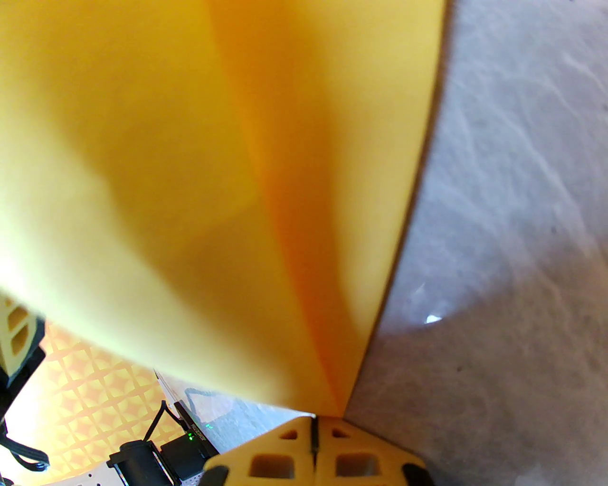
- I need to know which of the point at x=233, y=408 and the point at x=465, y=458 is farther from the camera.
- the point at x=233, y=408
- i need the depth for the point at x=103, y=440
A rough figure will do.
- 53 cm
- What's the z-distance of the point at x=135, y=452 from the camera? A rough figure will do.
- 31 cm
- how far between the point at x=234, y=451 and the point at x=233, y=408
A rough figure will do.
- 11 cm
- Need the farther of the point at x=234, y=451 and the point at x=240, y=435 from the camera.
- the point at x=240, y=435
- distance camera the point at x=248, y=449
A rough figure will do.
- 7 cm
